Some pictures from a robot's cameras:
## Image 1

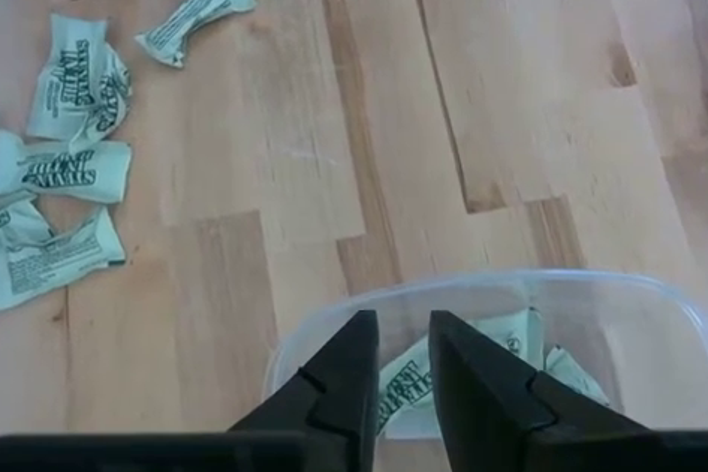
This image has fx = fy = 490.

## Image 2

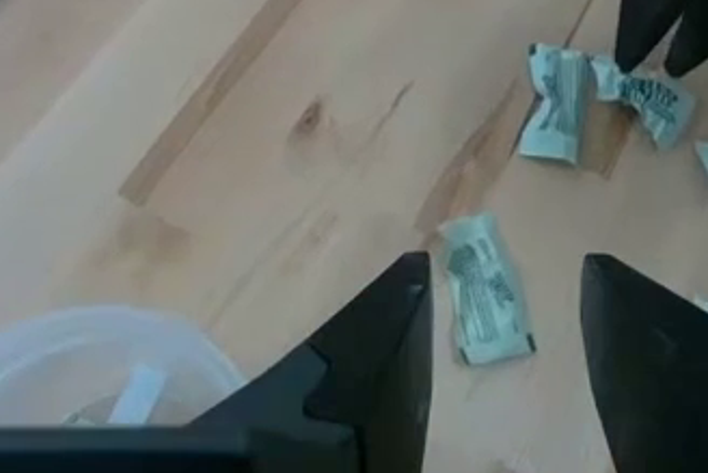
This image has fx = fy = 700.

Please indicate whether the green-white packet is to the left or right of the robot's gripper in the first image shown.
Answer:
Left
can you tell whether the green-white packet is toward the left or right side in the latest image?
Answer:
Right
